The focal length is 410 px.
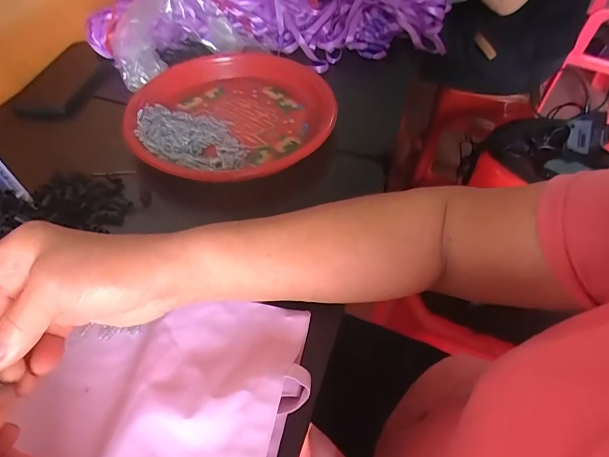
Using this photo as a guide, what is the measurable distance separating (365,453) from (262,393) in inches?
13.19

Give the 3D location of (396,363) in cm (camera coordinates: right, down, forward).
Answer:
(12.1, 17.8, 54.0)

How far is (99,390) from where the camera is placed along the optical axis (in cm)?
29.3

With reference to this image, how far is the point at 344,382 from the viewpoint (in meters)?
0.546

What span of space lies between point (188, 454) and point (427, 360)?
0.369 metres

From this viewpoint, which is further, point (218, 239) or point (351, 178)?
point (351, 178)

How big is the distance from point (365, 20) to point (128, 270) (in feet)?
1.663

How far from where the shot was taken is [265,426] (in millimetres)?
260

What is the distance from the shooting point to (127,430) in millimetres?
260

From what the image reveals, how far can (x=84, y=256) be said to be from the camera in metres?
0.237

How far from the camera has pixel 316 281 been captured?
0.978ft

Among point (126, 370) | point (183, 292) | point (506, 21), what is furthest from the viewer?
point (506, 21)

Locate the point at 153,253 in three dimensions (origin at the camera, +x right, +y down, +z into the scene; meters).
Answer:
(-0.093, 0.016, 0.254)

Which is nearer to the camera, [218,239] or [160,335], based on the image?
[218,239]

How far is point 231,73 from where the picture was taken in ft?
1.773

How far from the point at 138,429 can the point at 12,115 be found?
1.546ft

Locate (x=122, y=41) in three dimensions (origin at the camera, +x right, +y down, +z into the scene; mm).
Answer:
(-226, -232, 511)

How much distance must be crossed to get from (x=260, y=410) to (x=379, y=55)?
51.3cm

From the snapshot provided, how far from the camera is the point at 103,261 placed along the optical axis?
0.239m

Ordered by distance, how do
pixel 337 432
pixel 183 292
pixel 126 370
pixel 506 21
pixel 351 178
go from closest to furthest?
1. pixel 183 292
2. pixel 126 370
3. pixel 351 178
4. pixel 337 432
5. pixel 506 21

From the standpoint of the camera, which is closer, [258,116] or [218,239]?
[218,239]

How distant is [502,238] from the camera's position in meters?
0.277

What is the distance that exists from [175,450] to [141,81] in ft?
1.428
